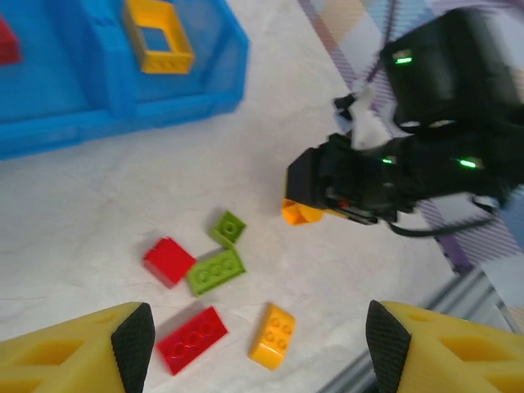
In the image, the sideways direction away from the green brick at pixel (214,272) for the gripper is right.
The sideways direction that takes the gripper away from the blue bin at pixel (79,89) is right.
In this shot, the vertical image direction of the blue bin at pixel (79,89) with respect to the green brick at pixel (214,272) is up.
